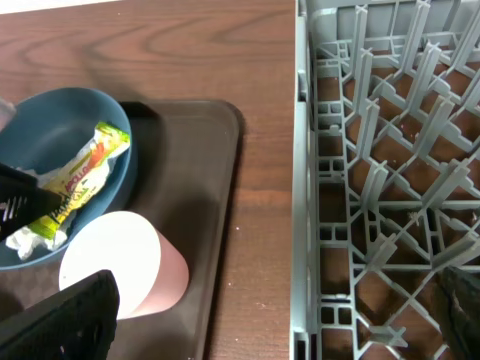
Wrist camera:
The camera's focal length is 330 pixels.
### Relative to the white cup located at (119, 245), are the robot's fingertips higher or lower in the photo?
lower

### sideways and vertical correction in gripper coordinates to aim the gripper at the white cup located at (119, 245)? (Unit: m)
0.109 meters left and 0.069 meters down

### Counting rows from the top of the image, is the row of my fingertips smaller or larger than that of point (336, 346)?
smaller

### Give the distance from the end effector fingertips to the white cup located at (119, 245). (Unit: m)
0.175 meters

